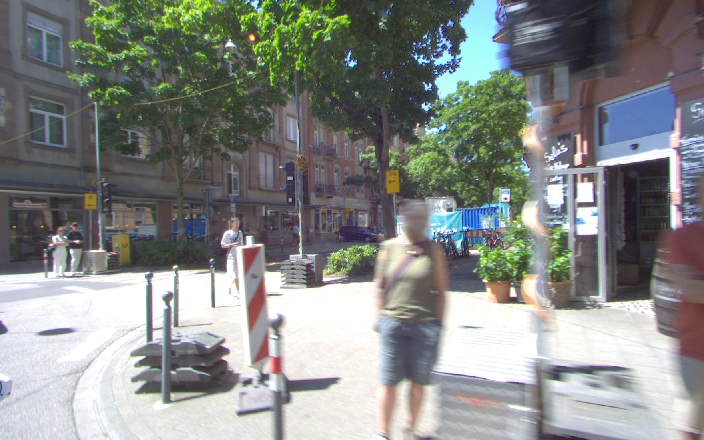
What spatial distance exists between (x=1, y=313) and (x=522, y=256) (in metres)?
9.28

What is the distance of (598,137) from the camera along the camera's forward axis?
663 cm

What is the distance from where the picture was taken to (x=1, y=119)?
16256mm

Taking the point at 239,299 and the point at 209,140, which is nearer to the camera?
the point at 239,299

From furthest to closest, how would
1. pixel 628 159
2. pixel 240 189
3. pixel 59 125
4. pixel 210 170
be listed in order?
1. pixel 240 189
2. pixel 210 170
3. pixel 59 125
4. pixel 628 159

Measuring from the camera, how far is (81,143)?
19005 mm

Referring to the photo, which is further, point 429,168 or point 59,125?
point 429,168

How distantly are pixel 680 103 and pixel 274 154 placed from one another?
2923 centimetres

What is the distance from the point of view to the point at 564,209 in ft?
20.7

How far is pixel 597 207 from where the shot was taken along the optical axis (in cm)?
626

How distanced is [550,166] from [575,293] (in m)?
2.10

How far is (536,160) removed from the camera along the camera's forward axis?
17349 millimetres

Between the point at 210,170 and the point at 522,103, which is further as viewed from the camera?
the point at 210,170

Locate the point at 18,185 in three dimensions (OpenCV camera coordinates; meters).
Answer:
(-13.05, -1.30, 15.66)

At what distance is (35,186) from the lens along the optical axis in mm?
16152

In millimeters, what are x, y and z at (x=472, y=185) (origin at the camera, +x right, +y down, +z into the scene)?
(11471, -3188, 37183)

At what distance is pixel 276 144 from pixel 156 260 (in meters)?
16.6

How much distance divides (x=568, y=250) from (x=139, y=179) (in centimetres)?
2146

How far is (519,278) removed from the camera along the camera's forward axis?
6.32 m

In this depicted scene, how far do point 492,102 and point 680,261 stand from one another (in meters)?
1.16

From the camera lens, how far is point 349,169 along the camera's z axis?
4295cm

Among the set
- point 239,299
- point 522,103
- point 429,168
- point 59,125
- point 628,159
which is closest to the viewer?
point 522,103

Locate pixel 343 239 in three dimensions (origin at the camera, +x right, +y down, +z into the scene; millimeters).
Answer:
(-699, 1600, 32892)
